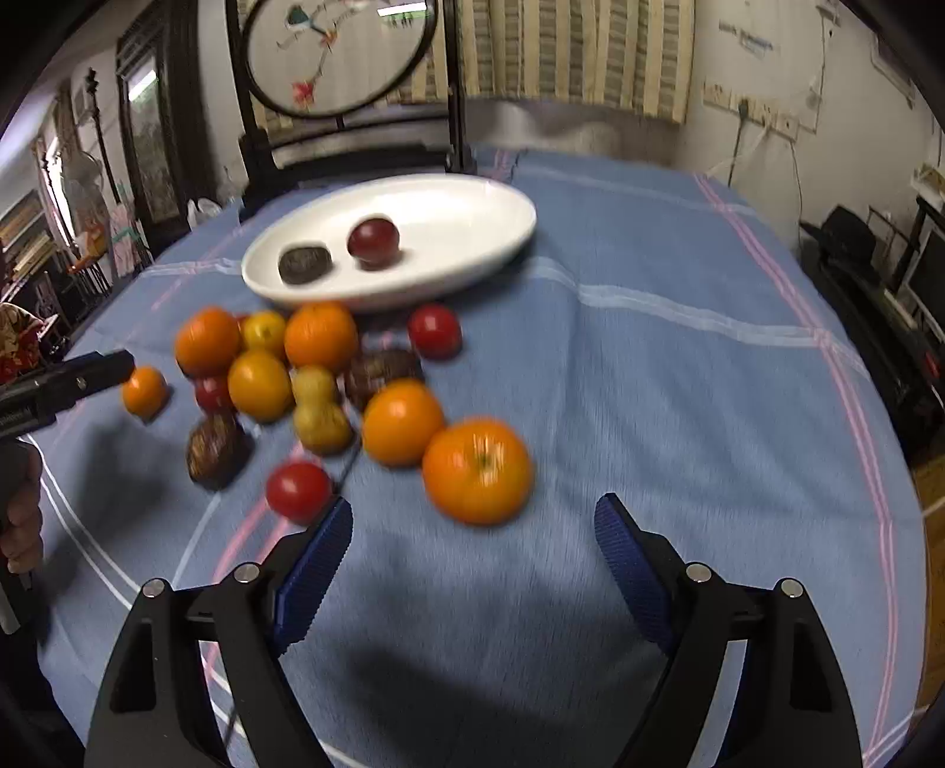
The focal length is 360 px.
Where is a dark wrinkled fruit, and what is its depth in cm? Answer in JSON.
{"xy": [305, 264], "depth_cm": 25.0}
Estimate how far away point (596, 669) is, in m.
0.10
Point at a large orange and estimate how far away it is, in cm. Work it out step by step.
Location: (477, 471)
Edge pixels: (426, 491), (530, 455)
Apparent size = sqrt((530 - 426)^2 + (491 - 455)^2) = 110 px
Physical size: about 4.2 cm
Depth = focal length * physical size / apparent size = 360 * 4.2 / 110 = 13.7 cm
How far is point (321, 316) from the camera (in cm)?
19.2
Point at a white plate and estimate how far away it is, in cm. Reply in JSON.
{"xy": [473, 225], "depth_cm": 31.5}
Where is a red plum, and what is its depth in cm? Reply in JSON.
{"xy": [374, 240], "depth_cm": 25.0}
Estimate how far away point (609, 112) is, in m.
0.76
